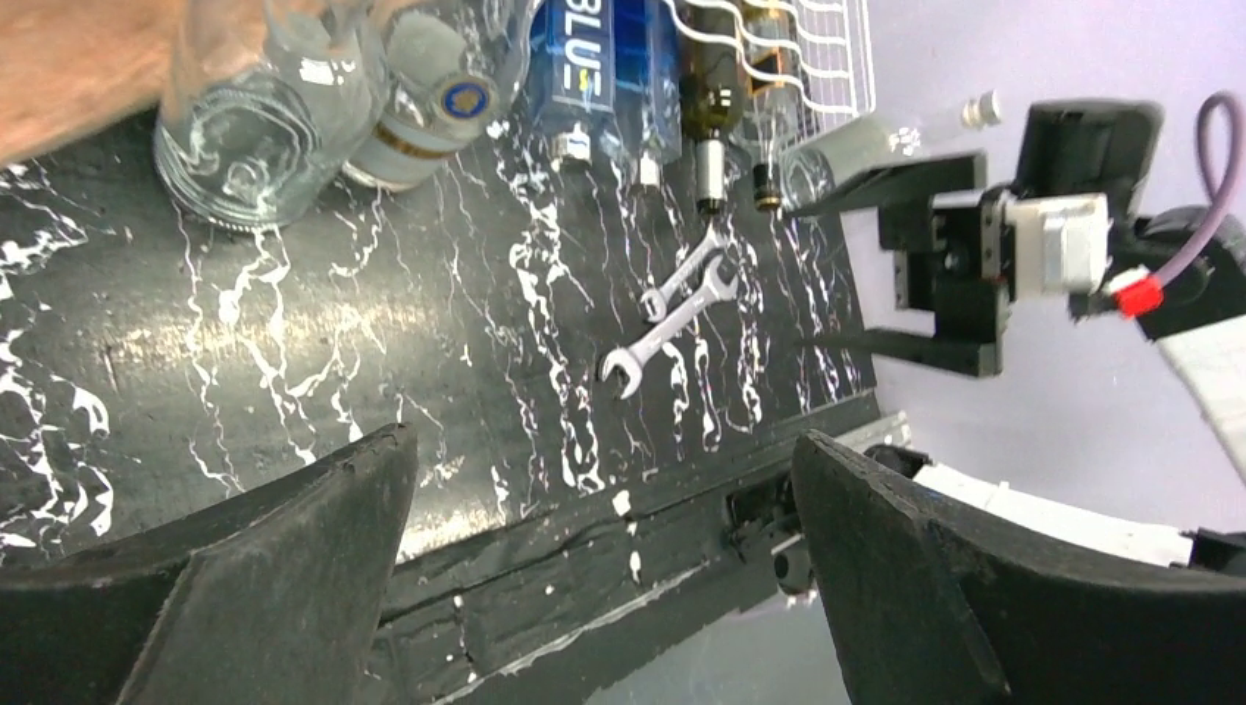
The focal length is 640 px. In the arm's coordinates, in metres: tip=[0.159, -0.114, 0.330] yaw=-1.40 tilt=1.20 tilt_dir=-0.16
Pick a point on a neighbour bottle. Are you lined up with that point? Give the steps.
Neighbour bottle: pixel (456, 40)
Where the gripper would land if lowered vertically: (269, 467)
Error right in the picture ≈ 0.031 m
Error up in the picture ≈ 0.221 m
Picture right, in the arm's axes = (cos(yaw), sin(yaw)) = (cos(-1.40), sin(-1.40)) = (0.170, -0.985)
Picture up, in the arm's axes = (-sin(yaw), cos(yaw)) = (0.985, 0.170)
Move = error right × picture right + error up × picture up = 0.031 × (0.170, -0.985) + 0.221 × (0.985, 0.170) = (0.223, 0.007) m
New position = tip + move = (0.159, -0.114) + (0.223, 0.007) = (0.382, -0.107) m
Length of the move = √(0.223² + 0.007²) = 0.223 m
Lined up (within 0.02 m)? 0.223 ≥ 0.02, so no
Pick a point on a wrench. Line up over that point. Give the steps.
Wrench: pixel (625, 359)
Where the gripper would land if lowered vertically: (269, 467)
Error right in the picture ≈ 0.278 m
Error up in the picture ≈ 0.104 m
Picture right, in the arm's axes = (cos(yaw), sin(yaw)) = (cos(-1.40), sin(-1.40)) = (0.170, -0.985)
Picture up, in the arm's axes = (-sin(yaw), cos(yaw)) = (0.985, 0.170)
Move = error right × picture right + error up × picture up = 0.278 × (0.170, -0.985) + 0.104 × (0.985, 0.170) = (0.150, -0.256) m
New position = tip + move = (0.159, -0.114) + (0.150, -0.256) = (0.309, -0.370) m
Length of the move = √(0.150² + (-0.256)²) = 0.297 m
Lined up to begin with (within 0.02 m)? 0.297 ≥ 0.02, so no
